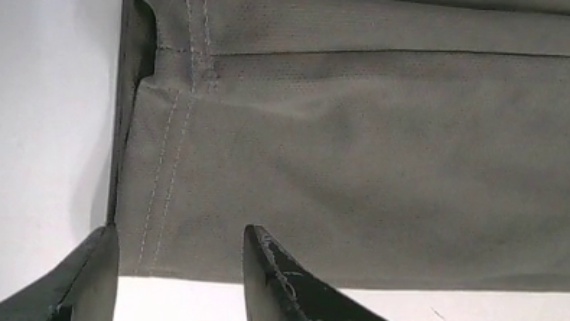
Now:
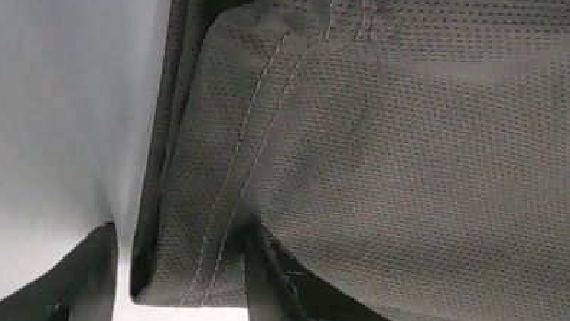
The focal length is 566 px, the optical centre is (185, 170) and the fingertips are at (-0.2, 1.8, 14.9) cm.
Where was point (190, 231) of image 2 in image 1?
[138, 215]
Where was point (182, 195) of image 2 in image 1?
[132, 193]
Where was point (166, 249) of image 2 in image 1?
[126, 228]
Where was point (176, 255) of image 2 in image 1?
[133, 232]
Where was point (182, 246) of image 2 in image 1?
[133, 225]
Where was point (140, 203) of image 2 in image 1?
[108, 200]
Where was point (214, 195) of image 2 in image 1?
[151, 190]
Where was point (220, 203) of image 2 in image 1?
[155, 194]
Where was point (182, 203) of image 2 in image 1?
[132, 197]
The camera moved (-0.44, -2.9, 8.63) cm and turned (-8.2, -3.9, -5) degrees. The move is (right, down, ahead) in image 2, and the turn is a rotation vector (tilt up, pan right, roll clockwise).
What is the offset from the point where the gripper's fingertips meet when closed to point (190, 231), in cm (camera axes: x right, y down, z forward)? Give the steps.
Same point in image 1: (138, 215)
Lens distortion: small
Without the rotation = (138, 215) rotated by (8.2, 3.9, 5) degrees = (176, 131)
Parallax in y = 131 - 231 = -100 px
Pixels from centre = 131 - 170 = -39 px
Depth = (focal length × move down - pixels from centre × move ahead) / parallax = (566 × (-2.9) - (-39) × 8.63) / (-100) = (-1641.4 - (-336.57)) / (-100) = -1304.83 / (-100) = 13.0 cm
Right of the camera = (x - centre x) × depth / focal length = (190 - 185) × 13.0 / 566 = 0.1 cm
Down from the camera = (y - centre y) × depth / focal length = (231 - 170) × 13.0 / 566 = 1.4 cm
Offset = (right, down, depth) - fingertips = (0.1, 1.4, 13.0) - (-0.2, 1.8, 14.9) = (0.3, -0.4, -1.9) cm
Would closing now pinch that exact spot? maybe
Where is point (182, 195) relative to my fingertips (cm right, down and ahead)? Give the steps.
Same point in image 1: (132, 193)
Lens distortion: small
Without the rotation = (132, 193) rotated by (8.2, 3.9, 5) degrees = (172, 109)
Parallax in y = 109 - 195 = -86 px
Pixels from centre = 109 - 170 = -61 px
Depth = (focal length × move down - pixels from centre × move ahead) / parallax = (566 × (-2.9) - (-61) × 8.63) / (-86) = (-1641.4 - (-526.43)) / (-86) = -1114.97 / (-86) = 13.0 cm
Right of the camera = (x - centre x) × depth / focal length = (182 - 185) × 13.0 / 566 = -0.1 cm
Down from the camera = (y - centre y) × depth / focal length = (195 - 170) × 13.0 / 566 = 0.6 cm
Offset = (right, down, depth) - fingertips = (-0.1, 0.6, 13.0) - (-0.2, 1.8, 14.9) = (0.1, -1.2, -1.9) cm
Would closing now pinch that exact spot? no
